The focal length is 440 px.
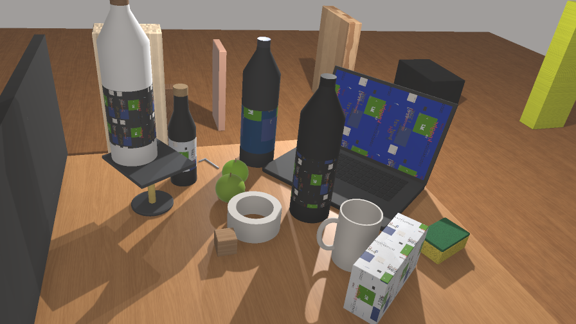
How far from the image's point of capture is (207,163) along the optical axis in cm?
110.5

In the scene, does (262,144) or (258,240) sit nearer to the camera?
(258,240)

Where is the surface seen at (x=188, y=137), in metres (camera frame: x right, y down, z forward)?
(-0.213, -0.052, 0.954)

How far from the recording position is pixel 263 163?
1.109m

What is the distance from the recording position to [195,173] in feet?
3.338

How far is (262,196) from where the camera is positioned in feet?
3.036

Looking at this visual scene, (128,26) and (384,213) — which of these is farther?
(384,213)

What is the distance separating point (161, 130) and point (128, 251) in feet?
5.339

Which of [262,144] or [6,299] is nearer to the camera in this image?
[6,299]

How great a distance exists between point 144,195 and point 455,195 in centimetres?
217.7

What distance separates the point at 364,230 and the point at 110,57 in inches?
20.73

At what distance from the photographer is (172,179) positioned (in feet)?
3.317

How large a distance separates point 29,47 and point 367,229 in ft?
2.385

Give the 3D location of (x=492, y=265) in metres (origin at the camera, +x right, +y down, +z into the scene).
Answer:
(0.404, 0.205, 0.878)

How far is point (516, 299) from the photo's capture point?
31.77 inches

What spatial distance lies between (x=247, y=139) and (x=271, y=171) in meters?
0.098

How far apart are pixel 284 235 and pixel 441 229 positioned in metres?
0.319

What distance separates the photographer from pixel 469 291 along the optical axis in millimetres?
813

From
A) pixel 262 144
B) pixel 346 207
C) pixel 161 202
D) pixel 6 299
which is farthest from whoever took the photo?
pixel 262 144

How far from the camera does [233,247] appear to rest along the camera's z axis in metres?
0.829

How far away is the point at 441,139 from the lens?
1062mm

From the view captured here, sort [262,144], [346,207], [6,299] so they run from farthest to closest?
1. [262,144]
2. [346,207]
3. [6,299]

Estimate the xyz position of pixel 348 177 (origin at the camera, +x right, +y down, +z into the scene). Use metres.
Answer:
(0.147, 0.037, 1.086)
